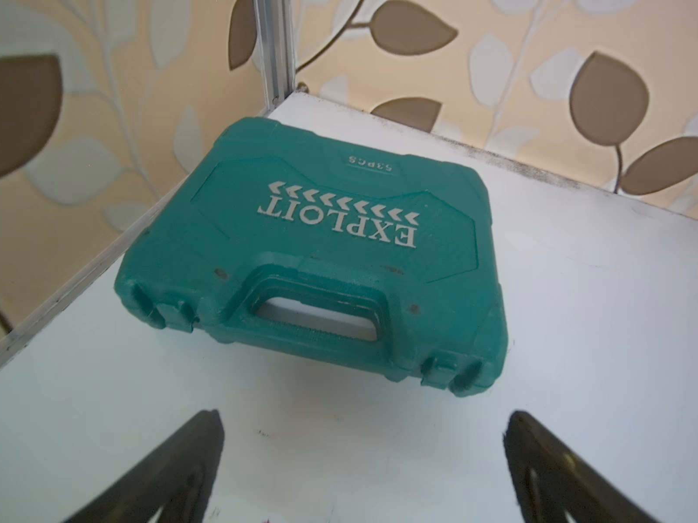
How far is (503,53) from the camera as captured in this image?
337mm

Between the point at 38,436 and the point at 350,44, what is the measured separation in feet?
1.504

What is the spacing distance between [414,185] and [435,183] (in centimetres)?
1.9

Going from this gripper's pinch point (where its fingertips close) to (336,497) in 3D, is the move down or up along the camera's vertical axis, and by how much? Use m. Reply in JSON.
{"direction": "down", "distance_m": 0.075}

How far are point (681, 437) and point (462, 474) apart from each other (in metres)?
0.173

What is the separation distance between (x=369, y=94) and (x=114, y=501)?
0.459m

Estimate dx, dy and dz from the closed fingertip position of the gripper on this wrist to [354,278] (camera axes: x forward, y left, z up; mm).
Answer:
(94, 1, 40)

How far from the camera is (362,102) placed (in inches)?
17.04

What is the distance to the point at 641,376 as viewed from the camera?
8.79 inches

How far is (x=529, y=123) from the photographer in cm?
37.3

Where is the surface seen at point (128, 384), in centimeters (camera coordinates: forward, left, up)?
(19.2, 14.0, -7.3)

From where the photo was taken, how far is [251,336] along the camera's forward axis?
179 mm

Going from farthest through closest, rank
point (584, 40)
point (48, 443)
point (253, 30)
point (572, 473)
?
point (253, 30) → point (584, 40) → point (48, 443) → point (572, 473)

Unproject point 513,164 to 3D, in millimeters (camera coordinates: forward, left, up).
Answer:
(377, -220, 121)

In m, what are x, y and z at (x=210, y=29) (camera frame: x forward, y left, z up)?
(0.323, 0.149, 0.235)

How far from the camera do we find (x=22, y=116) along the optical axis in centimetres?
20.6

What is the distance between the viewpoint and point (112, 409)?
18.3 centimetres

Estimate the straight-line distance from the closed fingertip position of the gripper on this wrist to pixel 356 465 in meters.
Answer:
0.102

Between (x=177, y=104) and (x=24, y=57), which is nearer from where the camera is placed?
(x=24, y=57)

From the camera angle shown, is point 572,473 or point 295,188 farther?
point 295,188

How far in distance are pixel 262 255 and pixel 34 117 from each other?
185 millimetres

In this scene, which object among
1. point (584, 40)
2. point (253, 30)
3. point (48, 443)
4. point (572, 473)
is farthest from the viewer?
point (253, 30)

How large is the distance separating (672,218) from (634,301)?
0.596 ft

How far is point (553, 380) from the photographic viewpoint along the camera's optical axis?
21.5 centimetres

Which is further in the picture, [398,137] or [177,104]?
[398,137]

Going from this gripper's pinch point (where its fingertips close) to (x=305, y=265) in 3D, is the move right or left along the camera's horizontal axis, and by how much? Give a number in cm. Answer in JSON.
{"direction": "left", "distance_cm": 3.3}

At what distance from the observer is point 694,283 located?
0.290 m
